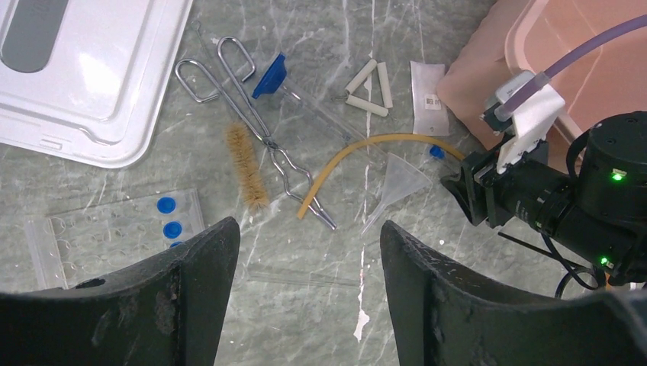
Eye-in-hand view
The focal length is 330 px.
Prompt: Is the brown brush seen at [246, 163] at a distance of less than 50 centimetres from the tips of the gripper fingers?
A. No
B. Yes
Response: B

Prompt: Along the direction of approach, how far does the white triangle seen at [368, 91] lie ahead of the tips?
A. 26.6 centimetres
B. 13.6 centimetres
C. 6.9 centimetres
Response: A

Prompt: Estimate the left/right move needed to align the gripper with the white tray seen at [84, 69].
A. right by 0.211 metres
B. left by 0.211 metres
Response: B

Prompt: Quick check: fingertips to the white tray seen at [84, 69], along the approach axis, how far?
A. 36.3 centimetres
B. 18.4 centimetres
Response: B

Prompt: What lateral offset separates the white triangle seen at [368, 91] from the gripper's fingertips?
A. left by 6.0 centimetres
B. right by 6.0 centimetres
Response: B

